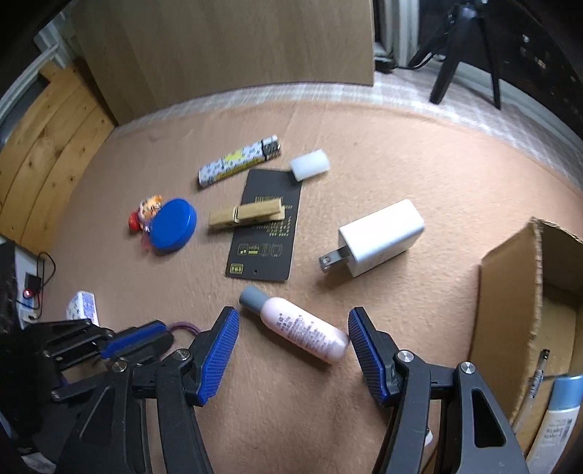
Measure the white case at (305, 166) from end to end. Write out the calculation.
Physical size ≈ 3.1 cm
Edge pixels: (291, 172), (328, 158)
Apparent size = √((328 - 291)² + (172 - 158)²) = 40 px
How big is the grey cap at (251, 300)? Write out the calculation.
Physical size ≈ 1.4 cm
Edge pixels: (247, 308), (259, 289)
Apparent size = √((259 - 247)² + (308 - 289)²) = 22 px
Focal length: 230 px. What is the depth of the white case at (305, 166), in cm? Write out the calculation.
Depth = focal length × physical size / apparent size = 230 × 3.1 / 40 = 17.8 cm
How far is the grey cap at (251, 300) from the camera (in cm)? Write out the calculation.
Depth = focal length × physical size / apparent size = 230 × 1.4 / 22 = 14.6 cm
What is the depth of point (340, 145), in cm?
18.3
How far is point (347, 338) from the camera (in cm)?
11.6
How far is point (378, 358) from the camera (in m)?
0.076
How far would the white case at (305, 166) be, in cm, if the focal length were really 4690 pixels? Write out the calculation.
Depth = focal length × physical size / apparent size = 4690 × 3.1 / 40 = 363.5 cm
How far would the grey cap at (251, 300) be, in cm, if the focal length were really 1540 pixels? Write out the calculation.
Depth = focal length × physical size / apparent size = 1540 × 1.4 / 22 = 98.0 cm
